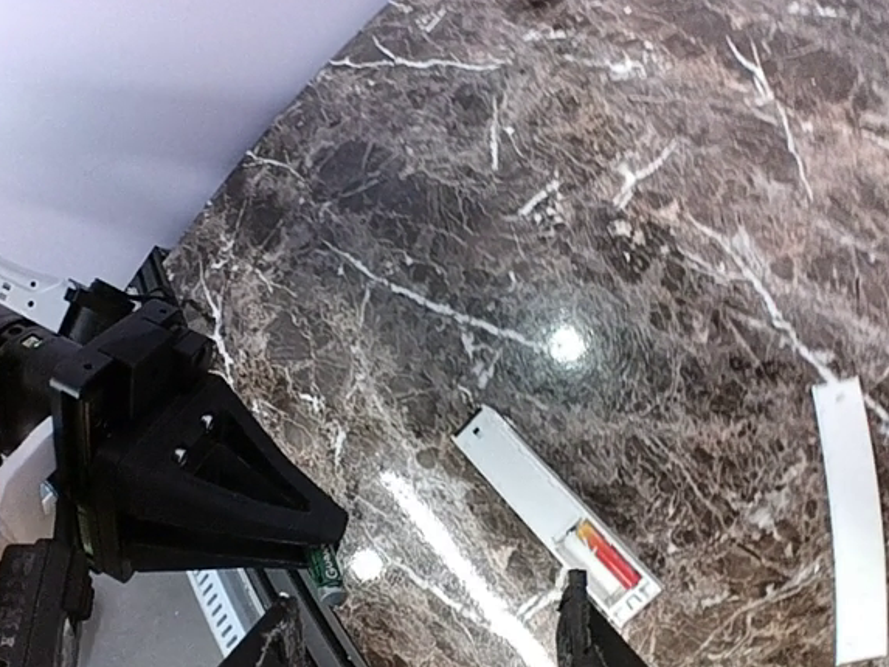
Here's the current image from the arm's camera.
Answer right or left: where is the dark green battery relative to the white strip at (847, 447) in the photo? Left.
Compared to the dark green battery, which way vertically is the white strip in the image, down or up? Up.
